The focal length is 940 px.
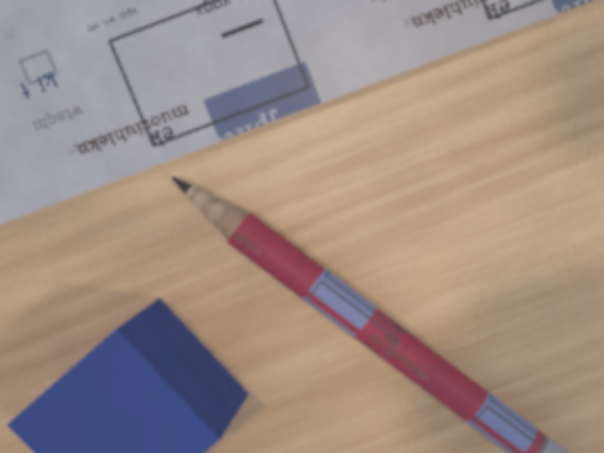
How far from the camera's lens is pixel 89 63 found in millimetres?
892

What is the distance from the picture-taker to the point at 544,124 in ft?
0.780

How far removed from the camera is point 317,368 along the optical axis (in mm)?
255

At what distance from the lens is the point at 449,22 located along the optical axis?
2.755 feet

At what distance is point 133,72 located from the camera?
88.7 cm

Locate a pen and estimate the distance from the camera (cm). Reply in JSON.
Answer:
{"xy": [386, 338], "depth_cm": 24.1}

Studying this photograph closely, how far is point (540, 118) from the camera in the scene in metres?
0.238

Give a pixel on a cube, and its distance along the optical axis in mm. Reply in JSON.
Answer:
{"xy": [133, 414], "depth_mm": 226}
